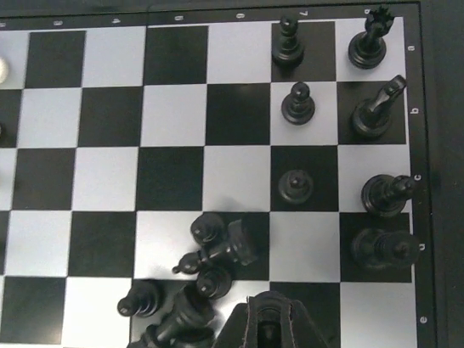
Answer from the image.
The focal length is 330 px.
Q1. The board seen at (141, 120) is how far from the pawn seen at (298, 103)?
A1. Approximately 0.078 m

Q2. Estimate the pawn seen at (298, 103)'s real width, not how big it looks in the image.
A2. Approximately 0.015 m

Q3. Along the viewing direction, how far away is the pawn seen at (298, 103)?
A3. Approximately 0.143 m

